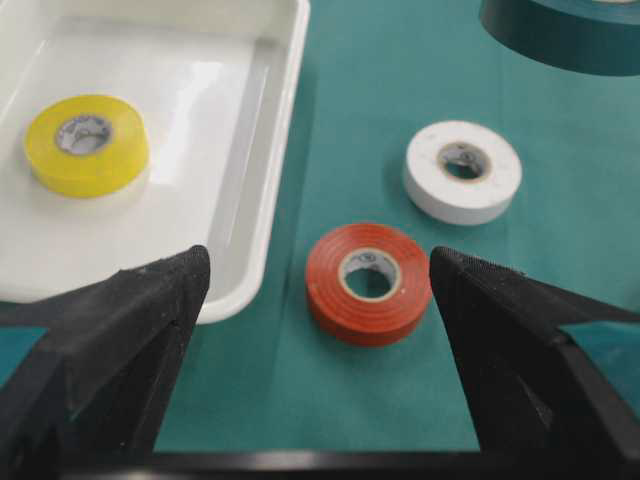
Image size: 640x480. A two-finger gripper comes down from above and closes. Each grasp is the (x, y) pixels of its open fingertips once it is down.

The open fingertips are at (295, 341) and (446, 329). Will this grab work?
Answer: No

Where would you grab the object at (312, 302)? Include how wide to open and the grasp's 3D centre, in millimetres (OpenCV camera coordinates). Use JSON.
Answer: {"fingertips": [[291, 267], [439, 309]], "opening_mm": 90, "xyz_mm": [32, 31, 375]}

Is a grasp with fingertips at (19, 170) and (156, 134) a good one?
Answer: Yes

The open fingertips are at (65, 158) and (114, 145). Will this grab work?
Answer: No

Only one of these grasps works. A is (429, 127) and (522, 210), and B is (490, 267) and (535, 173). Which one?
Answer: A

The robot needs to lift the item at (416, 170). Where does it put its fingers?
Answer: [[395, 153], [522, 200]]

